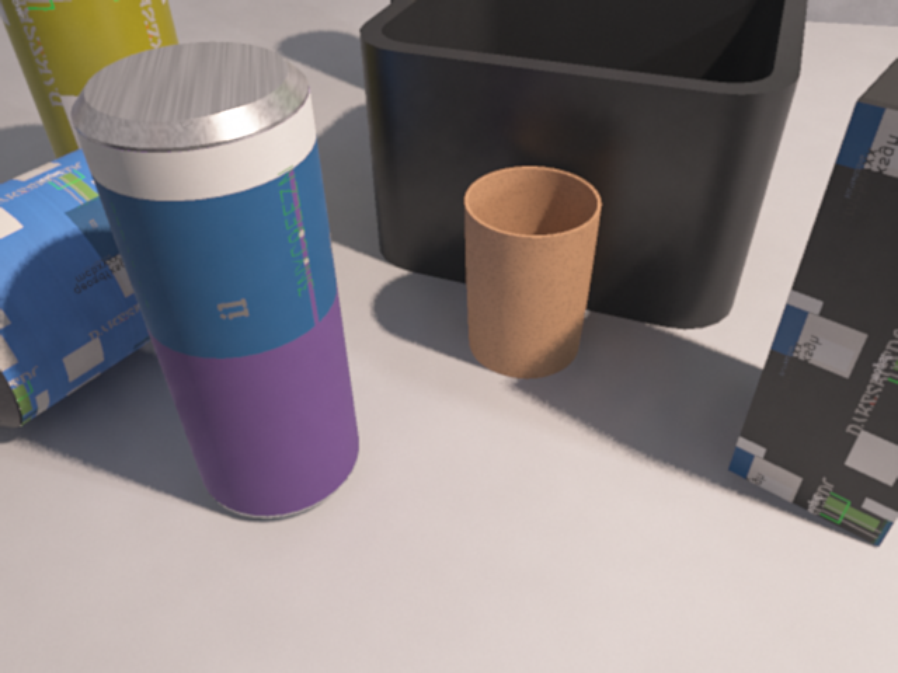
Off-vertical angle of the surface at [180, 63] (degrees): 90
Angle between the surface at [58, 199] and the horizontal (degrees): 20
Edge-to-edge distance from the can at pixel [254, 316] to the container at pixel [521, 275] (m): 0.056
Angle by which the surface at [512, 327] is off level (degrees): 88
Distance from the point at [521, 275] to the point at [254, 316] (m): 0.101
